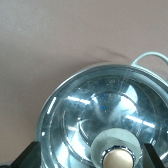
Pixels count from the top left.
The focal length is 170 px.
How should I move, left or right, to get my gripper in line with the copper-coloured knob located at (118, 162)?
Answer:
Right for the copper-coloured knob located at (118, 162).
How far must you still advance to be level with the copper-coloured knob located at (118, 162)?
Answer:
42 millimetres.
